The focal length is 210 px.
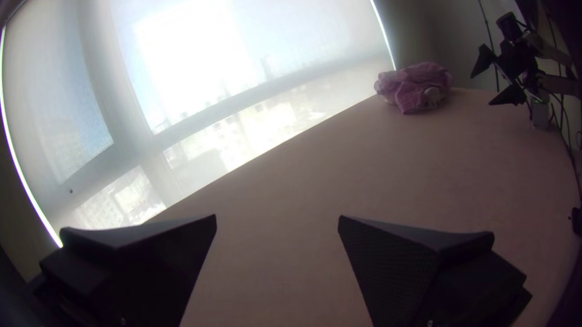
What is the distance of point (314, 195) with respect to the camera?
0.32m

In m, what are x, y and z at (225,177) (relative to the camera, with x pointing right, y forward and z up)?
(-0.127, 0.509, -0.025)

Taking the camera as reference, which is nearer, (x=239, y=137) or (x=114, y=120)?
(x=114, y=120)

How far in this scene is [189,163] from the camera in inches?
26.52

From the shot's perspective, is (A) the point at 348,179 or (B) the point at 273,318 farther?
(A) the point at 348,179

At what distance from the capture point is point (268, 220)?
0.30 metres

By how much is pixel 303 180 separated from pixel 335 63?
767 mm

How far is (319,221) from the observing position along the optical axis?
0.868ft

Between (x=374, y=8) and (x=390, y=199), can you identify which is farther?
(x=374, y=8)

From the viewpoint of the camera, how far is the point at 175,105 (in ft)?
2.03

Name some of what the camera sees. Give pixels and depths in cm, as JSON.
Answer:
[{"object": "pink cloth", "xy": [418, 86], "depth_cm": 48.1}]

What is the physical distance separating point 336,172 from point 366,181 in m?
0.07

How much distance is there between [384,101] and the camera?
650mm

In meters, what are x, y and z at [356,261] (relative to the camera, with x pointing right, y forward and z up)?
(0.038, 0.086, -0.044)

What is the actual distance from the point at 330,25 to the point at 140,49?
2.719 ft

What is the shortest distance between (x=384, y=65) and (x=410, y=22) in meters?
0.34

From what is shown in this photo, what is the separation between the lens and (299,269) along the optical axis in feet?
0.68

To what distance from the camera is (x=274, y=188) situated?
15.00 inches
